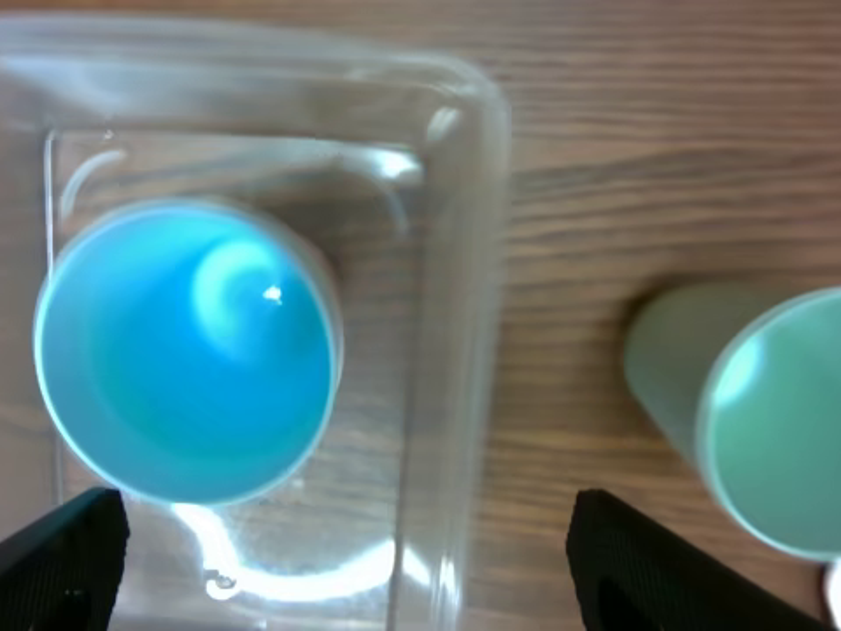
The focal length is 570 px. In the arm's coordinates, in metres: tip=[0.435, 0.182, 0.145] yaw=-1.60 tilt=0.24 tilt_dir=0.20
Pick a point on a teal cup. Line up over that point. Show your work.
Teal cup: at (162, 332)
Spot straight below the gripper: (359, 327)
Offset right in the image ≈ -0.064 m
Offset up in the image ≈ 0.009 m
Image right, in the arm's axes = (cos(yaw), sin(yaw)) = (cos(-1.60), sin(-1.60)) = (-0.029, -1.000)
Image up, in the arm's axes = (-sin(yaw), cos(yaw)) = (1.000, -0.029)
Move = offset right × image right + offset up × image up = -0.064 × (-0.029, -1.000) + 0.009 × (1.000, -0.029) = (0.011, 0.064) m
New position = tip + move = (0.435, 0.182) + (0.011, 0.064) = (0.446, 0.246) m
Distance to move = √(0.011² + 0.064²) = 0.065 m
Lined up to begin with (within 0.02 m)? 0.065 ≥ 0.02, so no
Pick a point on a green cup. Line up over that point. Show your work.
Green cup: at (766, 367)
Spot straight below the gripper: (359, 327)
Offset right in the image ≈ 0.161 m
Offset up in the image ≈ -0.011 m
Image right, in the arm's axes = (cos(yaw), sin(yaw)) = (cos(-1.60), sin(-1.60)) = (-0.029, -1.000)
Image up, in the arm's axes = (-sin(yaw), cos(yaw)) = (1.000, -0.029)
Move = offset right × image right + offset up × image up = 0.161 × (-0.029, -1.000) + (-0.011) × (1.000, -0.029) = (-0.016, -0.161) m
New position = tip + move = (0.435, 0.182) + (-0.016, -0.161) = (0.419, 0.021) m
Distance to move = √((-0.016)² + (-0.161)²) = 0.162 m
Lined up to begin with (within 0.02 m)? 0.162 ≥ 0.02, so no
